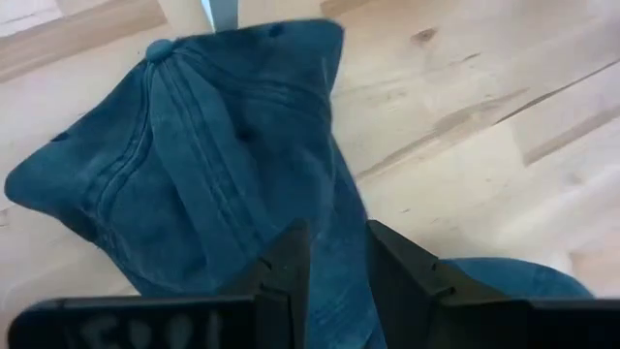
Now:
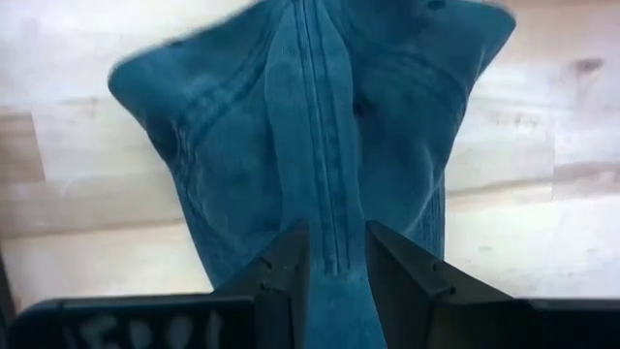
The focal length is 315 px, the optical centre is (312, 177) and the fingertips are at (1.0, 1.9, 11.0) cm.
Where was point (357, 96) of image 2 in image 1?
[241, 126]
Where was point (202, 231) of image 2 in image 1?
[150, 289]
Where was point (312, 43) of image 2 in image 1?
[184, 96]
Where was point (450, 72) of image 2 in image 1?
[301, 85]
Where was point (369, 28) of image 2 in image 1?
[232, 66]
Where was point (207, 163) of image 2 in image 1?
[124, 231]
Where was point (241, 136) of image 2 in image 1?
[148, 196]
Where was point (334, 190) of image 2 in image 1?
[239, 214]
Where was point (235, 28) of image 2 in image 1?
[115, 104]
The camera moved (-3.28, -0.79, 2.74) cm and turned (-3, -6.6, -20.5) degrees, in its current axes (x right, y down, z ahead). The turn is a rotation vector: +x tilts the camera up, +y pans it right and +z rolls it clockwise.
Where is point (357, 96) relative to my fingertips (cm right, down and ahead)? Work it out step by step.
Match in image 1: (241, 126)
Lens distortion: small
Corrected for the turn = (241, 126) rotated by (3, 6.6, 20.5) degrees = (302, 95)
Disparity in x = 302 - 357 = -55 px
Pixels from centre = 302 - 312 = -10 px
Depth = (focal length * move right - pixels from centre * move ahead) / disparity = (315 * (-3.28) - (-10) * 2.74) / (-55) = (-1033.2 - (-27.4)) / (-55) = -1005.8 / (-55) = 18.3 cm
Right of the camera = (x - centre x) * depth / focal length = (357 - 312) * 18.3 / 315 = 2.6 cm
Down from the camera = (y - centre y) * depth / focal length = (96 - 177) * 18.3 / 315 = -4.7 cm
Offset = (right, down, depth) - fingertips = (2.6, -4.7, 18.3) - (1.0, 1.9, 11.0) = (1.6, -6.6, 7.3) cm
Between the fingers? no
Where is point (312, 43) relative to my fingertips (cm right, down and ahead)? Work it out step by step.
Match in image 1: (184, 96)
Lens distortion: small
Corrected for the turn = (184, 96) rotated by (3, 6.6, 20.5) degrees = (260, 48)
Disparity in x = 260 - 312 = -52 px
Pixels from centre = 260 - 312 = -52 px
Depth = (focal length * move right - pixels from centre * move ahead) / disparity = (315 * (-3.28) - (-52) * 2.74) / (-52) = (-1033.2 - (-142.48)) / (-52) = -890.72 / (-52) = 17.1 cm
Right of the camera = (x - centre x) * depth / focal length = (312 - 312) * 17.1 / 315 = 0.0 cm
Down from the camera = (y - centre y) * depth / focal length = (43 - 177) * 17.1 / 315 = -7.3 cm
Offset = (right, down, depth) - fingertips = (0.0, -7.3, 17.1) - (1.0, 1.9, 11.0) = (-1.0, -9.2, 6.1) cm
Between the fingers? no
